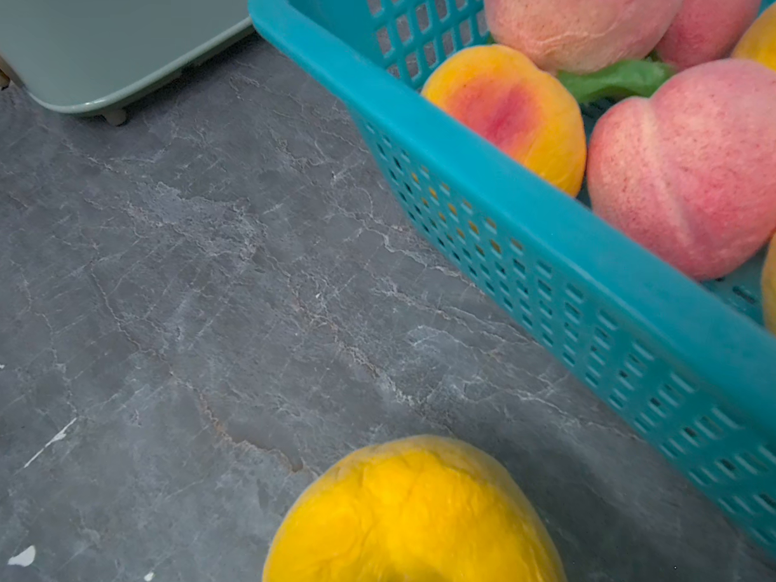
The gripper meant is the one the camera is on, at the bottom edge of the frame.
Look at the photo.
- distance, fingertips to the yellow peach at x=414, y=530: 1.2 centimetres
